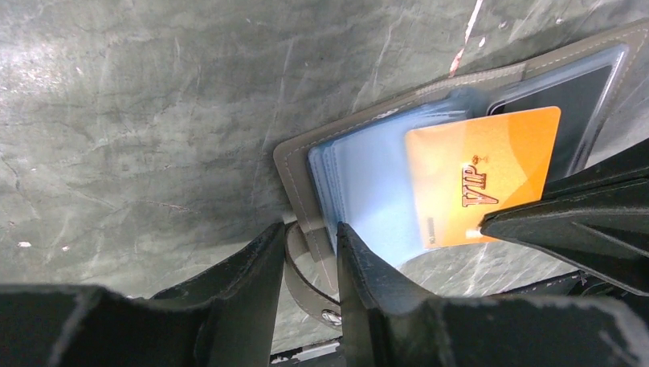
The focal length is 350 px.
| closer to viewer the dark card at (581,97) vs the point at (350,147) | the point at (350,147) |
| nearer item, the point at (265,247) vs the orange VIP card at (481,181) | the point at (265,247) |
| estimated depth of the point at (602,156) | 22 centimetres |
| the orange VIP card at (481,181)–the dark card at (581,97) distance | 6 centimetres |
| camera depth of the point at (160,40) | 9 centimetres |
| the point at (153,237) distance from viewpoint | 13 centimetres |
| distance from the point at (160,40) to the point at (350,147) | 7 centimetres |
